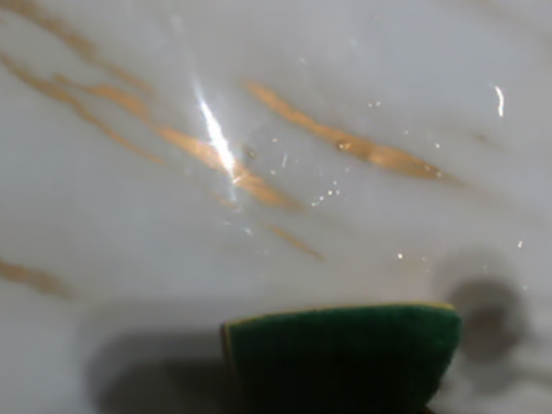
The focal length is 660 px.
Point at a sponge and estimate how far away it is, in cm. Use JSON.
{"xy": [339, 367], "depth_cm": 15.5}
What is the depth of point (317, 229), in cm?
21.0
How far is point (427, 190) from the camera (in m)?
0.211
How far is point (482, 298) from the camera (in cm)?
21.4
